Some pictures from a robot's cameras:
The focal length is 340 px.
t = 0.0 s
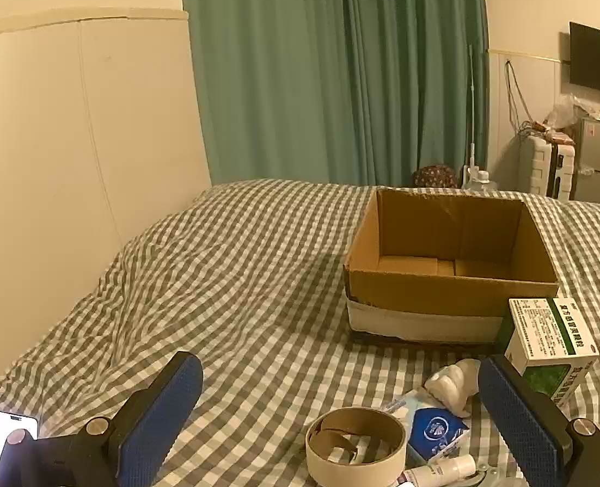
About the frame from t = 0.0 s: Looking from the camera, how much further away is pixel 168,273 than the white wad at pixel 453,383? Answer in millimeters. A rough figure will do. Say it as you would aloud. two hundred six millimetres
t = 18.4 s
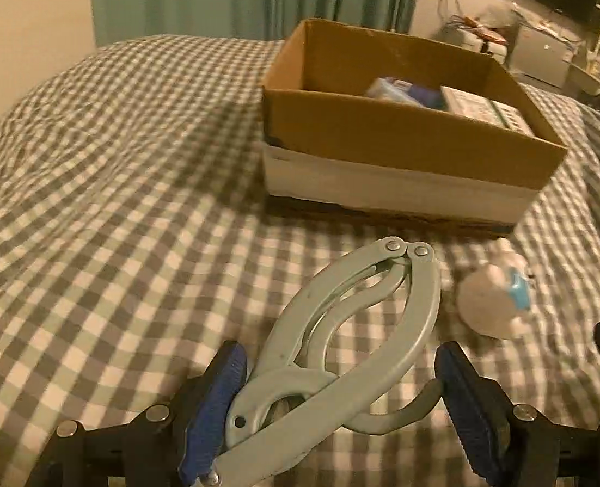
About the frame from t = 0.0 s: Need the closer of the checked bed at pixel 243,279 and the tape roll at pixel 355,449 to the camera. the tape roll
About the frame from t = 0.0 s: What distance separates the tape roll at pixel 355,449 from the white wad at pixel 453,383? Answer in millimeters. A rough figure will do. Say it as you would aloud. one hundred five millimetres
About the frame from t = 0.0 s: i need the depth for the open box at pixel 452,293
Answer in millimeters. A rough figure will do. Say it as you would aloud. two hundred eighty-six millimetres
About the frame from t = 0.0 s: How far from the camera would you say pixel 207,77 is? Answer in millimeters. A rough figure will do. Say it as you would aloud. eight hundred eighty-six millimetres
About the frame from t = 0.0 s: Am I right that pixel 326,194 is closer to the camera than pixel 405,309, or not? nope
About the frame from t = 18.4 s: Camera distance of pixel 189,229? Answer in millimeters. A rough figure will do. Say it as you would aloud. two hundred eleven millimetres
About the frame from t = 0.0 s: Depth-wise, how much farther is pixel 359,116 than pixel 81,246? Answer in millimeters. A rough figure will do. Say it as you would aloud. one thousand six hundred sixty millimetres
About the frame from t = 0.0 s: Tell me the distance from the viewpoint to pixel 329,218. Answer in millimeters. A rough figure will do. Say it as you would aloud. six hundred twenty-nine millimetres
